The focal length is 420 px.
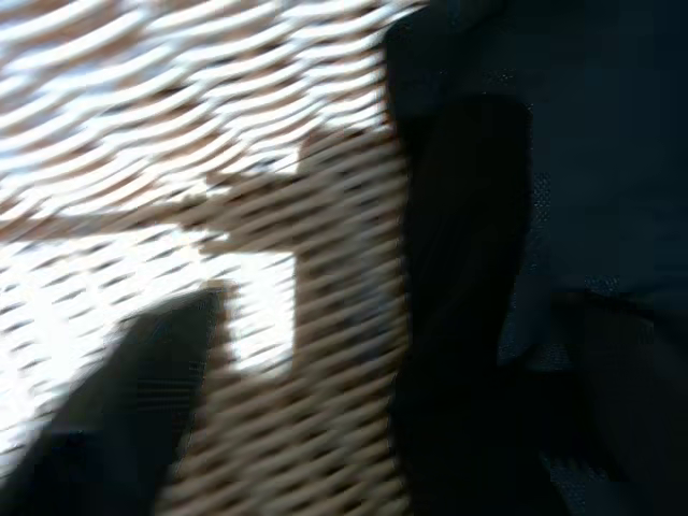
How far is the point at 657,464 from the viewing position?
0.247ft

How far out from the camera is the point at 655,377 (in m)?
0.075

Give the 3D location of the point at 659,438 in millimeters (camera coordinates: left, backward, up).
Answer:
(-58, -75, -32)

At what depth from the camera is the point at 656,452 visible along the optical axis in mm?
76

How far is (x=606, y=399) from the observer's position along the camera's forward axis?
8.6 cm

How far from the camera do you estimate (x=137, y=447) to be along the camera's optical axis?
0.248 ft

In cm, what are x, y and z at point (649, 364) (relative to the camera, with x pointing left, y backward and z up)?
(-5.6, -7.6, -1.9)

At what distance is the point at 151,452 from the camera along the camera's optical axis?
8.0 cm

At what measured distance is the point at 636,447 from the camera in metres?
0.080

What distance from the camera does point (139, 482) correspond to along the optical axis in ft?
0.248

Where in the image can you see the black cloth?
(602, 214)
